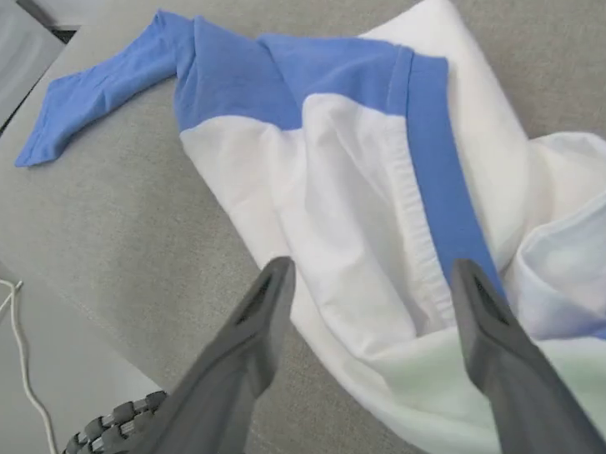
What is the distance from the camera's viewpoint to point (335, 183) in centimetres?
17.6

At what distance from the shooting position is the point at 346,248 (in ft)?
0.54

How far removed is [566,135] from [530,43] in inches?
2.91

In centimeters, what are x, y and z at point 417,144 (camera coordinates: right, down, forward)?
(4.8, -3.5, 17.0)

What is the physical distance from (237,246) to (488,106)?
156 mm

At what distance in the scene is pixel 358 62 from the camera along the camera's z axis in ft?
0.62

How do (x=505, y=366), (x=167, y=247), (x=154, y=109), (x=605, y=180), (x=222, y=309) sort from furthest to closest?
(x=154, y=109)
(x=167, y=247)
(x=222, y=309)
(x=605, y=180)
(x=505, y=366)

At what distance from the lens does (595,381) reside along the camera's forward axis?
0.12 m

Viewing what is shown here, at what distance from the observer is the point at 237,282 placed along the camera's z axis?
0.24 meters

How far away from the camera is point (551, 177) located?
152mm

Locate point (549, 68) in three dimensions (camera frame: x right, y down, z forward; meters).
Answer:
(0.123, -0.080, 0.187)

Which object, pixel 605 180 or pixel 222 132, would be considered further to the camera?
pixel 222 132

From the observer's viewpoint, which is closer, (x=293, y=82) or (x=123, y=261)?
(x=293, y=82)

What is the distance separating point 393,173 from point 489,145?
4.2cm

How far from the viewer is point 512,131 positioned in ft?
0.53

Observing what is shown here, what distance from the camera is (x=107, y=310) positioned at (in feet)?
0.95

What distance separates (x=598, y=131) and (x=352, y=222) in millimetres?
119
